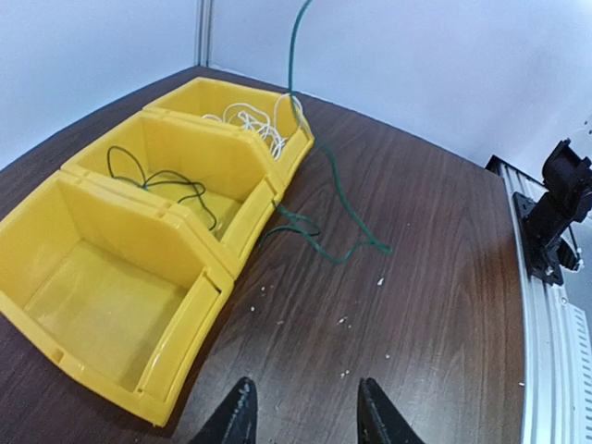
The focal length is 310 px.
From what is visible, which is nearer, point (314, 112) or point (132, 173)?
point (132, 173)

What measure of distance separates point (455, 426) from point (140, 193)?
306 millimetres

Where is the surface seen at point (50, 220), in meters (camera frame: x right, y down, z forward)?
(-0.216, -0.009, 0.205)

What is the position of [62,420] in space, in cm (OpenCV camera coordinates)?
(-17.4, 13.6, 14.8)

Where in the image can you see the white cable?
(254, 120)

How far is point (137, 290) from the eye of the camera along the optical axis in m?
0.234

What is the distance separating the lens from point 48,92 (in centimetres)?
34.7

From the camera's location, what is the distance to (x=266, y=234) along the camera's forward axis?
1.006 feet

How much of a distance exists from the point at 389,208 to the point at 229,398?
32.9cm

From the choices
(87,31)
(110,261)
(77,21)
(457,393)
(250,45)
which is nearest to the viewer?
(457,393)

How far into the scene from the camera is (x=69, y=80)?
374mm

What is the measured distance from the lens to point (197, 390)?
7.63 inches

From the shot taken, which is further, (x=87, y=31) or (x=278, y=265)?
(x=87, y=31)

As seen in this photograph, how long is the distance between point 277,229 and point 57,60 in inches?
17.77

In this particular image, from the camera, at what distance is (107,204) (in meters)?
0.200

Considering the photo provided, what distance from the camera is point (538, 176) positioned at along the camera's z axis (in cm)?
53.1

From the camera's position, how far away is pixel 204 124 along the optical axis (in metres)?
0.284

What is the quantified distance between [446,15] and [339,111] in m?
0.277
